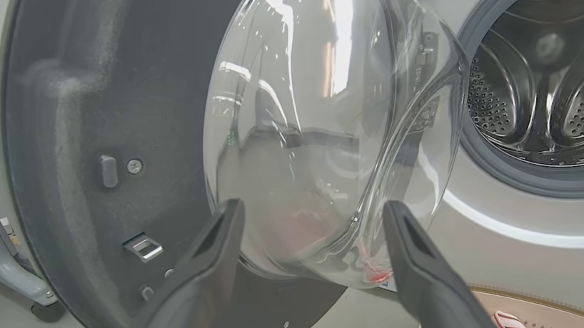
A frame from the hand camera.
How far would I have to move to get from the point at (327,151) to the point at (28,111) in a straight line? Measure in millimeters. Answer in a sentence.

It comes to 142 mm.

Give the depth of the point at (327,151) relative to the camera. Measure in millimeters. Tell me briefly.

Looks like 212 mm.

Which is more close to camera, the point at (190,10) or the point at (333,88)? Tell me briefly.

Closer: the point at (190,10)

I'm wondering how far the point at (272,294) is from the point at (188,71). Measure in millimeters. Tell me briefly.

Estimated: 151 mm.

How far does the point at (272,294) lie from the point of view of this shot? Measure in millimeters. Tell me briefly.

Maybe 235 mm.

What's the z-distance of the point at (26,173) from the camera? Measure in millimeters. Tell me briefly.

Approximately 132 mm.

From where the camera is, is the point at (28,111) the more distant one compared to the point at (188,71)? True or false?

False.

